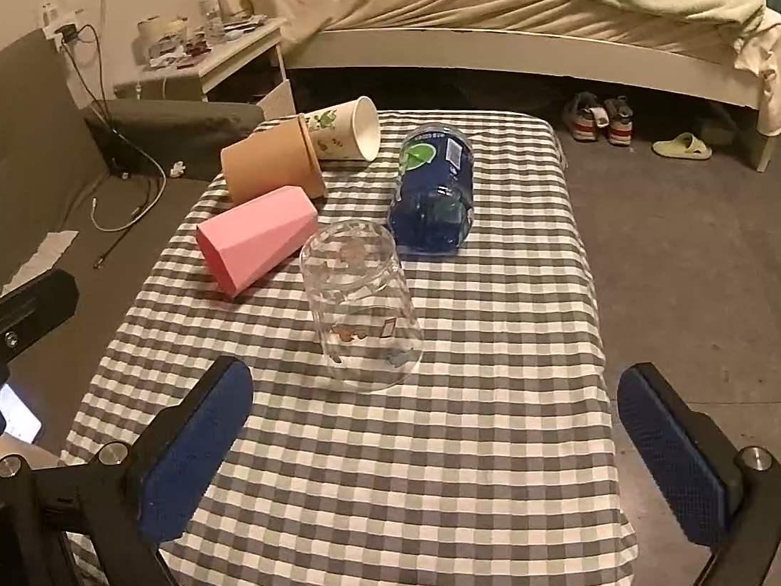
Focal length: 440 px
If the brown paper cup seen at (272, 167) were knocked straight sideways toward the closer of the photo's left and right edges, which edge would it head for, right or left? Left.
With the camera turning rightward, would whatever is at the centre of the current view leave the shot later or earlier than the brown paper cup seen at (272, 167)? Later.
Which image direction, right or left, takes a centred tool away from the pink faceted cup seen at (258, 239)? Right.
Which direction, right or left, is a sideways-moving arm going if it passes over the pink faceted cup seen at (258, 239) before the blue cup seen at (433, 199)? Right.
